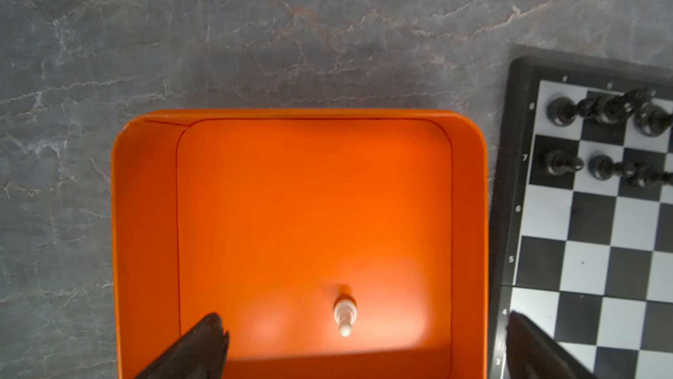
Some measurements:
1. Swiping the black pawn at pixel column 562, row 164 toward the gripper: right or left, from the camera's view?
Left.
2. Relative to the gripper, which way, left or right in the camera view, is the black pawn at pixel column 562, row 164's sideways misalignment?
Right.
